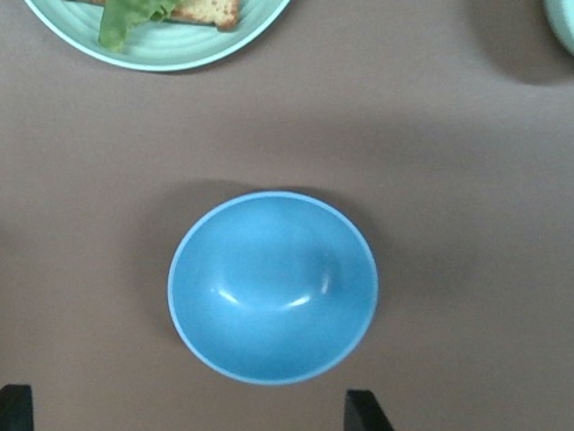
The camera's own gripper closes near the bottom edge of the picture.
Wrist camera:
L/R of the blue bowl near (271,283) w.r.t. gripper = right
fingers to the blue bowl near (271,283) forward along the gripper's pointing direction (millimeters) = 231
